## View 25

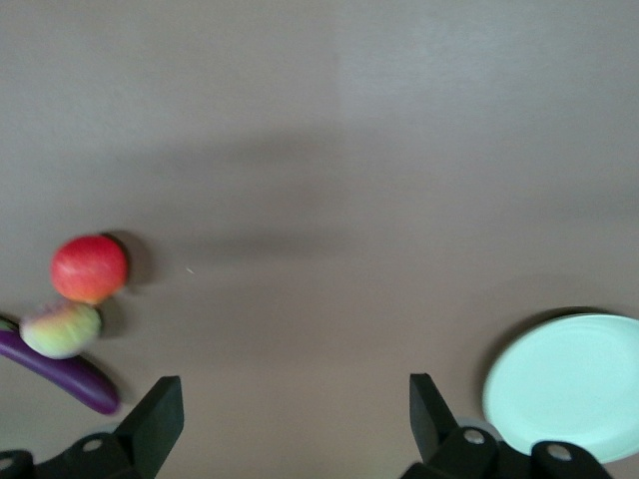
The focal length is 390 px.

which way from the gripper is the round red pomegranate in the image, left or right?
Left.

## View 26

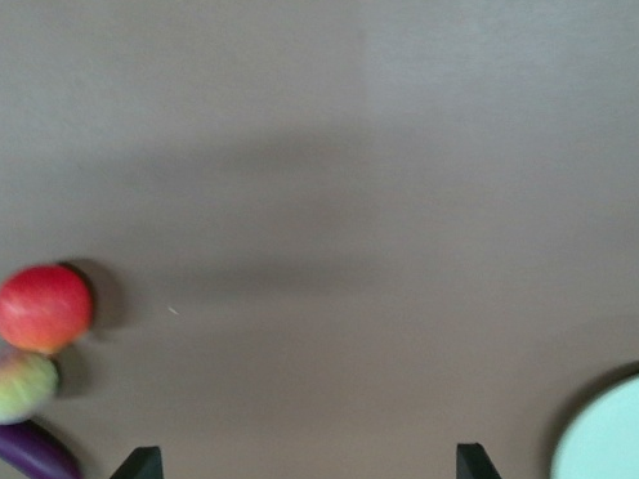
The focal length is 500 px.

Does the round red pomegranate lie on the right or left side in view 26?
Left.

